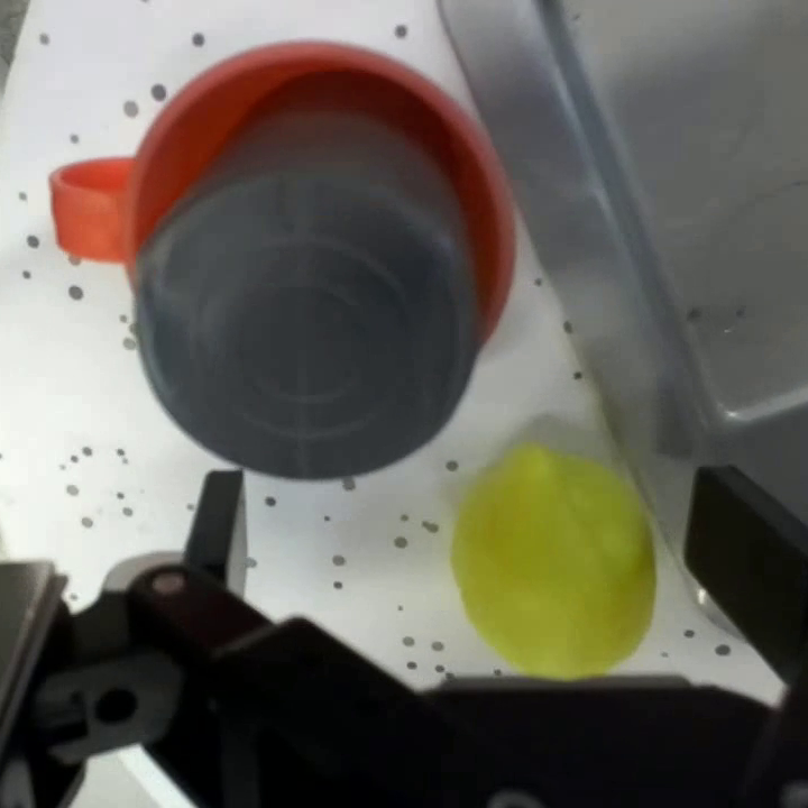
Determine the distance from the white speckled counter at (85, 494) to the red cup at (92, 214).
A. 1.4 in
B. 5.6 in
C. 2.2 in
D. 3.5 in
D. 3.5 in
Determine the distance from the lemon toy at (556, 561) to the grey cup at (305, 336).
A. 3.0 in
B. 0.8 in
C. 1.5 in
A. 3.0 in
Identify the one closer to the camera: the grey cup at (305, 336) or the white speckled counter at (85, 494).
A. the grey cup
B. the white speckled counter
A. the grey cup
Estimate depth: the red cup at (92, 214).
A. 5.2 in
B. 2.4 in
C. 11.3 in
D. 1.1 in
A. 5.2 in
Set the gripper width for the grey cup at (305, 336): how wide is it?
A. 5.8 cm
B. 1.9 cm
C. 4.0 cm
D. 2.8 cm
C. 4.0 cm
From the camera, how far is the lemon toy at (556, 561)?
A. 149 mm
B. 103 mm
A. 149 mm
